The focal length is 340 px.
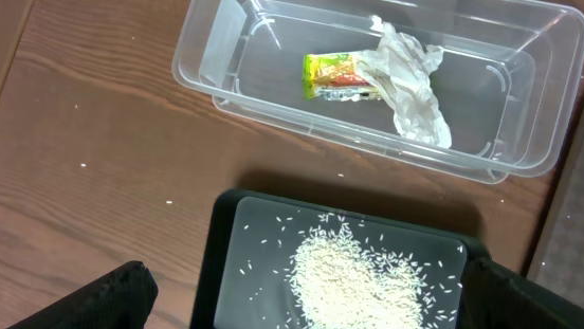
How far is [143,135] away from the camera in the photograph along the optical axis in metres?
0.43

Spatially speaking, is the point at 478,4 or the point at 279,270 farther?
the point at 279,270

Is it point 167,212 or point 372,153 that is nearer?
point 372,153

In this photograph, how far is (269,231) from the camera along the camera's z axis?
38.4 centimetres

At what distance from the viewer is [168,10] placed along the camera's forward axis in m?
0.44

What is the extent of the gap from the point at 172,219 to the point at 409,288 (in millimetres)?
277

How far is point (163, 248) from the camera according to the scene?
1.361 ft

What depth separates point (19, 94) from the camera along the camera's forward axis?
476 millimetres

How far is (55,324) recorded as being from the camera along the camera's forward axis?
0.207ft

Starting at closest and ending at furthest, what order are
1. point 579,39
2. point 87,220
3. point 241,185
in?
point 579,39 → point 241,185 → point 87,220

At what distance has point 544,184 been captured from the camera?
331 millimetres

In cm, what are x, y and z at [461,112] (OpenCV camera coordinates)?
(17.7, -5.4, 34.9)

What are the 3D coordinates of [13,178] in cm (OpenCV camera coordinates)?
(-37.3, 1.8, 47.0)

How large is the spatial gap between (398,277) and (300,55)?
0.26 m

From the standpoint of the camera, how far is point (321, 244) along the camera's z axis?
370 mm

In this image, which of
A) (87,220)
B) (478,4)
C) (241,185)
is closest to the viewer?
(478,4)

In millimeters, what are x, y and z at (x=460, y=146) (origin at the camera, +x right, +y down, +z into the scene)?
(174, -19, 347)

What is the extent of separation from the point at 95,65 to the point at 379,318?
0.46 meters

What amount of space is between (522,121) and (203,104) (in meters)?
0.34

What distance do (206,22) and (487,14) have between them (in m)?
0.25

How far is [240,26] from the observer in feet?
1.28

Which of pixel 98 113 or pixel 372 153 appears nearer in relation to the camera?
pixel 372 153

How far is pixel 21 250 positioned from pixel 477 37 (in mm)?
600
